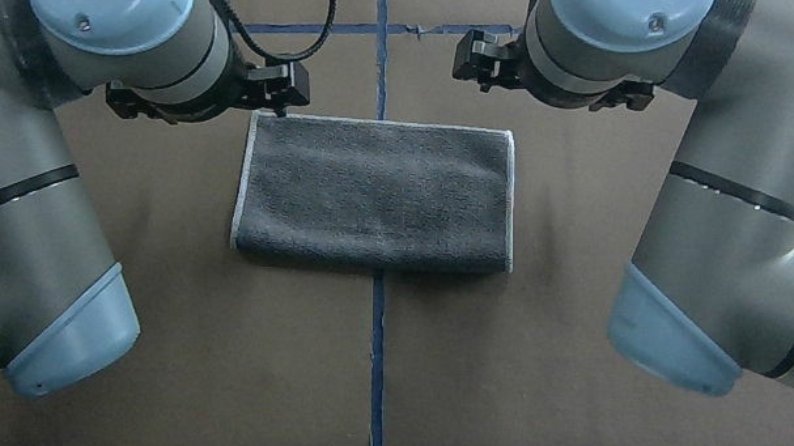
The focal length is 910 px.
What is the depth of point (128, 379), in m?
0.777
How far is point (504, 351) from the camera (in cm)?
79.0
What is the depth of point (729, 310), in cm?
46.9
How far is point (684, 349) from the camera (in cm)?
47.1
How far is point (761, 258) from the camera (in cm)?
46.9
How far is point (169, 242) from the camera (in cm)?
82.1
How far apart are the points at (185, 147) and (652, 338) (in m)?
0.513
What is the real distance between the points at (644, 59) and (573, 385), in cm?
39.2
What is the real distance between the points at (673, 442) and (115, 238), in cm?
51.3
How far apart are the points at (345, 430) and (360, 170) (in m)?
0.226
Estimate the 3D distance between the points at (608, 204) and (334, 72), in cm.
28.7
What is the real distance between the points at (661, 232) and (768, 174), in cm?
6.2
